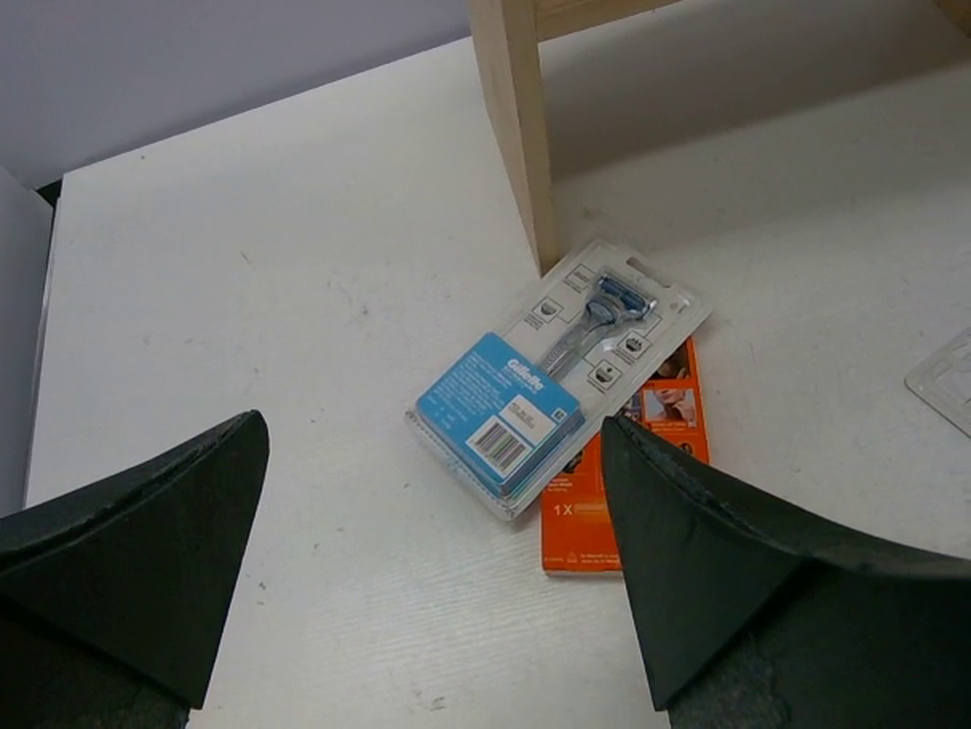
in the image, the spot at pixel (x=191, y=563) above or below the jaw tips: Below
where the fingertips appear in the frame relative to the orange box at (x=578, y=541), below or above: Above
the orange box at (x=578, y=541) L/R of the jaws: Right
